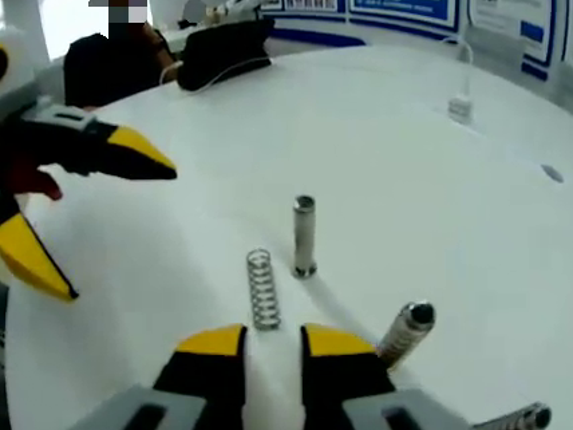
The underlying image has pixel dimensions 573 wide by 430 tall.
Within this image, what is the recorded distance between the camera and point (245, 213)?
0.735 feet

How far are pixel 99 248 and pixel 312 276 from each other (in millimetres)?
174

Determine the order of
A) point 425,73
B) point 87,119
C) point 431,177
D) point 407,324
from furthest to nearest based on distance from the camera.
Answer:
point 425,73 > point 431,177 > point 87,119 > point 407,324

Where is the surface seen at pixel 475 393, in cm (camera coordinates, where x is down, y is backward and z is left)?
(10.2, -10.6, -10.6)

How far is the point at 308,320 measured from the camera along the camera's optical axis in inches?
6.07

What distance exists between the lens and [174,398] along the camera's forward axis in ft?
0.175

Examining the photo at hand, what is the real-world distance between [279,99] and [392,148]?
207 mm

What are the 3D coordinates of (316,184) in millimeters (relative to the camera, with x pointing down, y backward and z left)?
(-27, -249, -27)

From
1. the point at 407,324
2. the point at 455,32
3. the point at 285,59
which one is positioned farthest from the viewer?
the point at 455,32

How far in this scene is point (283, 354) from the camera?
0.459ft

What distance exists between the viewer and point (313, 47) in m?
3.001

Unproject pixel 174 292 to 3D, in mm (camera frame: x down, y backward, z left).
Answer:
(52, -170, 73)

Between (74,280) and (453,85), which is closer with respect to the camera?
(74,280)

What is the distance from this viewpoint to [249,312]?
16.0 cm

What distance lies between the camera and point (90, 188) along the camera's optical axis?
0.861 feet

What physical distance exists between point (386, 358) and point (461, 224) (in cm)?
13.9

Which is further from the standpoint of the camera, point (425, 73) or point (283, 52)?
point (283, 52)

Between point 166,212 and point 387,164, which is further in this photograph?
point 387,164

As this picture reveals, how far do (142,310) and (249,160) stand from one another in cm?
18.2

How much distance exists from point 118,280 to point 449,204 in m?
0.276

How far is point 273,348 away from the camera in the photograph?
0.142 metres

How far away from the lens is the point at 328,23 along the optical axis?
256.5 cm

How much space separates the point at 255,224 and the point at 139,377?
0.138 m
